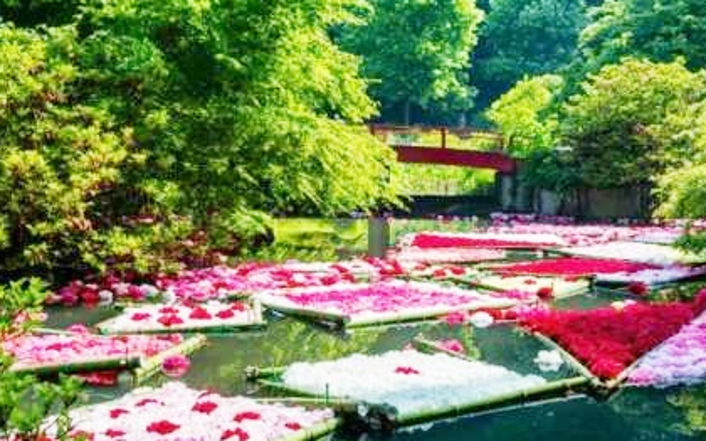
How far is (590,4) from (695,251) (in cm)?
4823

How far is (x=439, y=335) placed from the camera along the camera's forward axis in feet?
29.2

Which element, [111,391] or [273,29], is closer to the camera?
[111,391]

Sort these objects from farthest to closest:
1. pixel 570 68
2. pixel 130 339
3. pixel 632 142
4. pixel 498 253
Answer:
pixel 570 68
pixel 632 142
pixel 498 253
pixel 130 339

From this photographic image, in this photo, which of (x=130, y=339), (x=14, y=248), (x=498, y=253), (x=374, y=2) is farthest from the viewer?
(x=374, y=2)

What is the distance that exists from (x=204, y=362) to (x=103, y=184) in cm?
494

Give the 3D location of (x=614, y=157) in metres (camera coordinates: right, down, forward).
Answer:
(8.39, -2.03, 26.29)

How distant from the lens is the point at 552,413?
20.1ft

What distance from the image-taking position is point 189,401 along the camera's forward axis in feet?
20.1

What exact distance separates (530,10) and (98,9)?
123 feet

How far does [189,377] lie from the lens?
730cm

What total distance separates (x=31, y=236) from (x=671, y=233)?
16351mm

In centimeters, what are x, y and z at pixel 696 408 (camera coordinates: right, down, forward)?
(266, 145, 625)

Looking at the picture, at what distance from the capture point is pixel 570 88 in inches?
1252

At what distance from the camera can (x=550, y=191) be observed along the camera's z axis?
30431 mm

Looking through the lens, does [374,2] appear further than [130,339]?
Yes

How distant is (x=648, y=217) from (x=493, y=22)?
25.9 metres

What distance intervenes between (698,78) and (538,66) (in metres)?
24.1

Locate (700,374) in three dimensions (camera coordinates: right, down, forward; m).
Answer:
(3.05, 1.36, 7.12)

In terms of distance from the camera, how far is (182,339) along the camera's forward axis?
8.59 meters

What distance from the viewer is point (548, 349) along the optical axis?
26.8 ft

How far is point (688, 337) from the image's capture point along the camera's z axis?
322 inches

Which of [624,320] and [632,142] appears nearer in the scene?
[624,320]
